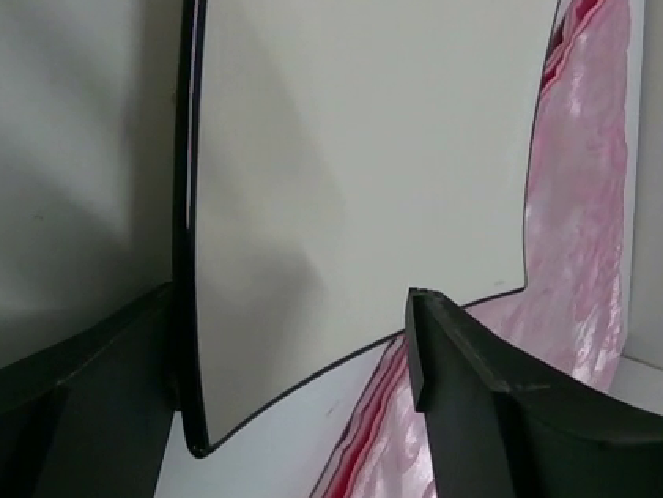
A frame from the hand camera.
Operator: The plate at (369,115) is how far from the point at (500,418)?
Robot: 14 centimeters
Operator: Estimate the true distance between the point at (271,424) and the point at (123,276).
Robot: 9 centimeters
Operator: What's the range from the camera to the plate at (369,115)?
Robot: 20 centimeters
Operator: I'm trying to tell which is farther from the camera, the point at (654,104) or the point at (493,431).
Robot: the point at (654,104)
Operator: What's the camera's distance to the point at (500,418)?
Robot: 8 centimeters
Operator: What distance separates the point at (536,468) from the camera?
Robot: 6 centimeters
